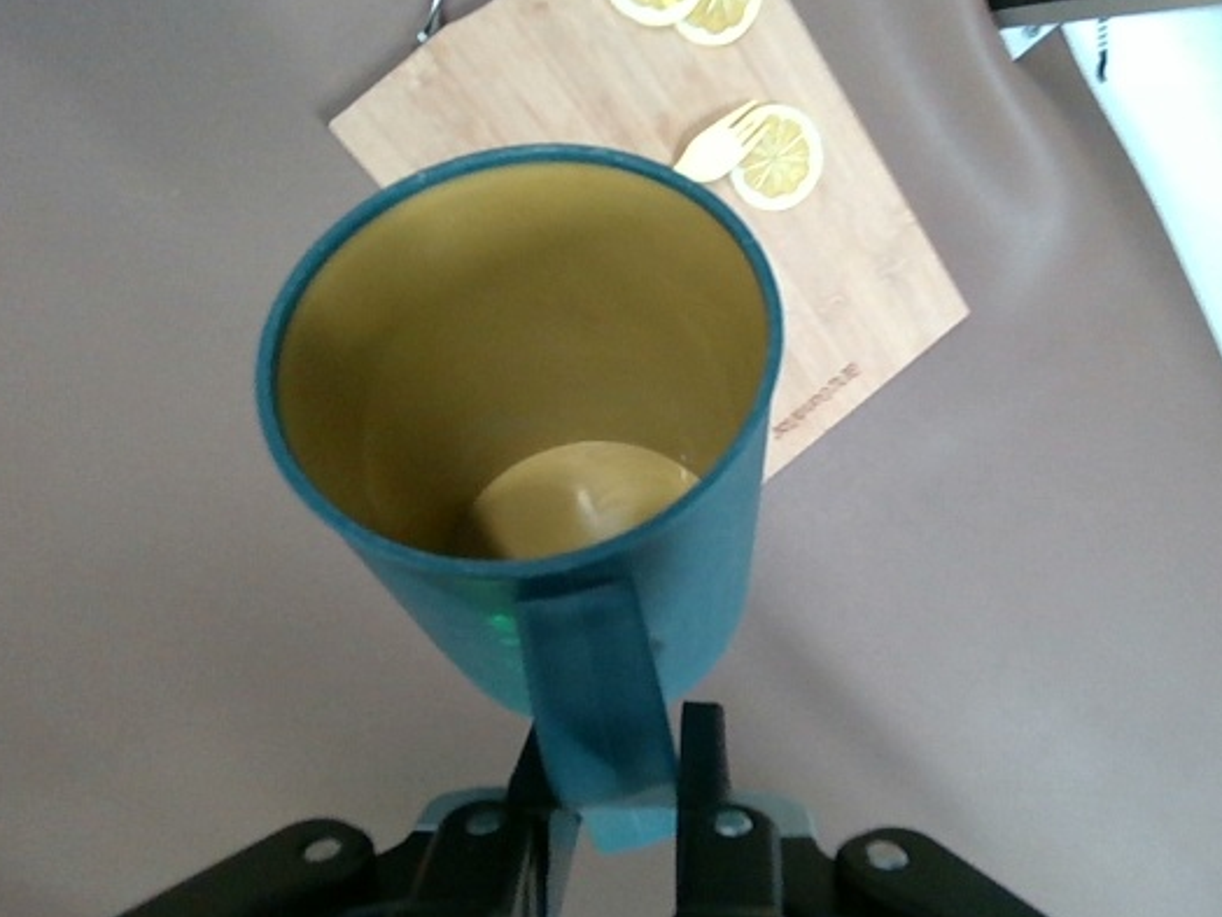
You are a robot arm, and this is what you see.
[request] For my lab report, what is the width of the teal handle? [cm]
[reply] About 1.7 centimetres
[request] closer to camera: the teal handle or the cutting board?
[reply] The teal handle
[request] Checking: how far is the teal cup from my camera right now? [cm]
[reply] About 19.8 centimetres
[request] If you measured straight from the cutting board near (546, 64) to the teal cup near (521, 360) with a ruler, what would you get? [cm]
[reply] About 33.7 centimetres
